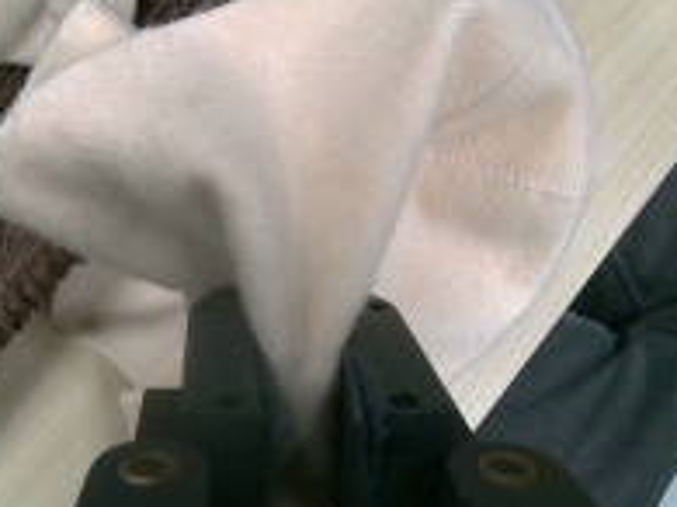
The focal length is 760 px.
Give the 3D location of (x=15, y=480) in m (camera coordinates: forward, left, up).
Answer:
(0.247, 0.113, -0.080)

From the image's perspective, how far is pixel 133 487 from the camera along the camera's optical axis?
64mm

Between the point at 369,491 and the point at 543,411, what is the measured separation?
37.1 cm

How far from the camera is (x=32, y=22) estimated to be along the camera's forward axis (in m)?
0.235

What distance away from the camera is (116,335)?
0.247m

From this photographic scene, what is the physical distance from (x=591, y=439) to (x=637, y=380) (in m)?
0.047

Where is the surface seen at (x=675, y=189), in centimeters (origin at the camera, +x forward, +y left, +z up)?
(48.0, -19.3, 3.6)

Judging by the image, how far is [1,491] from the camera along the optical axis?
0.245m

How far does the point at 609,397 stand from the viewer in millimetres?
443

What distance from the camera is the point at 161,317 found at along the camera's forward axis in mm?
242

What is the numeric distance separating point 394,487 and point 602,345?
0.415 metres

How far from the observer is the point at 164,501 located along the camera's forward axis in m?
0.063

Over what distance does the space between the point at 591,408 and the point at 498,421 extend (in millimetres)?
57

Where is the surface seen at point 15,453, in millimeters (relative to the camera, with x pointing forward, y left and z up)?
(247, 113, -70)

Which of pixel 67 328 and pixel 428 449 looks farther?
pixel 67 328

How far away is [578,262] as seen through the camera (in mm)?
333

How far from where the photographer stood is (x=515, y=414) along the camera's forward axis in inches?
16.67

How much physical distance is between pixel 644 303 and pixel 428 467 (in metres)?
0.450

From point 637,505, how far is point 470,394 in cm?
17.2
